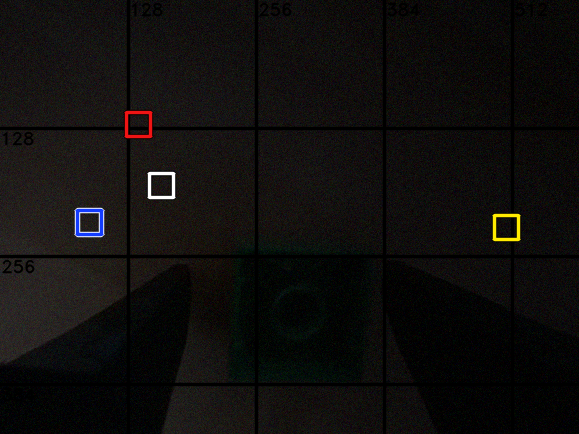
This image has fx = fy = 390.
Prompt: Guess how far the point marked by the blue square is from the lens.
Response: 4.1 inches

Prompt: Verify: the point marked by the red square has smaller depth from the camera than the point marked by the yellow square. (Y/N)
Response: Y

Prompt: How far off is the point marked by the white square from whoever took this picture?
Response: 4.2 inches

